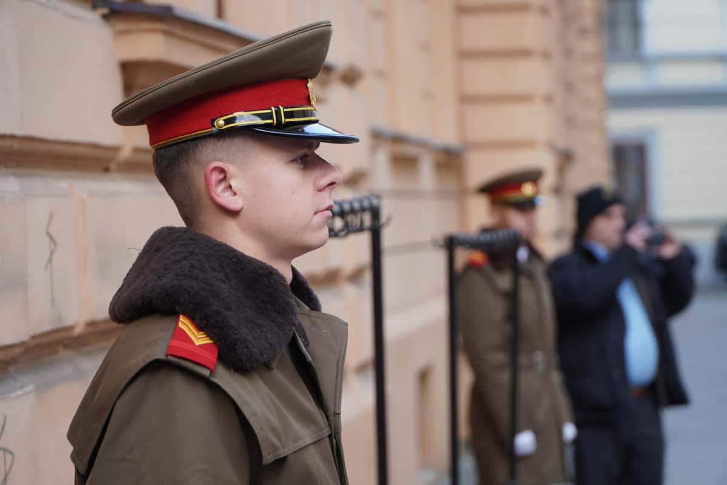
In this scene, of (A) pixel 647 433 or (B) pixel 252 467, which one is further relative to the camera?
(A) pixel 647 433

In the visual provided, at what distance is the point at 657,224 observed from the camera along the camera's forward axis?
7.27 m

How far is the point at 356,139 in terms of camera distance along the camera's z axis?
2.03 m

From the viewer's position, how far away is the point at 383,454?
3047 mm

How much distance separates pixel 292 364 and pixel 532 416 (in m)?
3.79

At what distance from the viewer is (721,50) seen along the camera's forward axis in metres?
27.6

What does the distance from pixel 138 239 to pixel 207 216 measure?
1.25 metres

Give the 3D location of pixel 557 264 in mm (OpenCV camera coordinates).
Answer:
(1084, 120, 6074)

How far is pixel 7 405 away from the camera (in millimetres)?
2387

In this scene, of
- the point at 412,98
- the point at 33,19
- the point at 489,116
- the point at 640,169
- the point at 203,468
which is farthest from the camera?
the point at 640,169

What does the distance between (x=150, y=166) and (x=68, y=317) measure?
2.38 ft

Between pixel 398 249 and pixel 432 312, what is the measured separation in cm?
85

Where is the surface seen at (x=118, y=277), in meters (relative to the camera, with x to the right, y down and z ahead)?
(-0.67, 0.10, 2.98)

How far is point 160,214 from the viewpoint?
10.7ft

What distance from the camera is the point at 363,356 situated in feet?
17.1

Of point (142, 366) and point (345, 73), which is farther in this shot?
point (345, 73)

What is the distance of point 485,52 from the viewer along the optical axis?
30.3 feet

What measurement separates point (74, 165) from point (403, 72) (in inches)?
193

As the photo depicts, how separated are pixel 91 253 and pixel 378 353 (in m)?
0.84

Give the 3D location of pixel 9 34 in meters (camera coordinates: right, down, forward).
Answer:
(-0.80, -0.47, 2.47)

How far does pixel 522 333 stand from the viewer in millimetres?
5645

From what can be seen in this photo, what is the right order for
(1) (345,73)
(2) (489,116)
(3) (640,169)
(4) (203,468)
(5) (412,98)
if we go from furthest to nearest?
(3) (640,169) → (2) (489,116) → (5) (412,98) → (1) (345,73) → (4) (203,468)

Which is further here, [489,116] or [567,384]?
[489,116]
